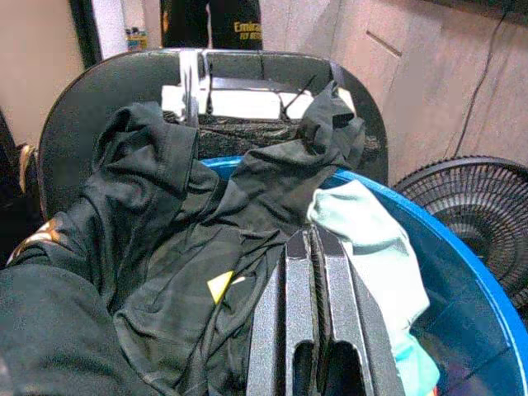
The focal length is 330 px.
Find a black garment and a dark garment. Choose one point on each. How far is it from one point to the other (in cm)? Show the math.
Black garment: pixel (235, 18), depth: about 93.0 cm
Dark garment: pixel (157, 227), depth: about 26.0 cm
Difference in the image plane: about 53.1 cm
Depth difference = 93.0 - 26.0 = 67.0 cm
Straight-line distance = sqrt(difference in the image plane^2 + depth difference^2) = sqrt(53.1^2 + 67.0^2) = 85.5 cm
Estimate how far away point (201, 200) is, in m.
0.28
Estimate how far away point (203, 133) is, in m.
0.29
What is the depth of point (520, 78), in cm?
59.9
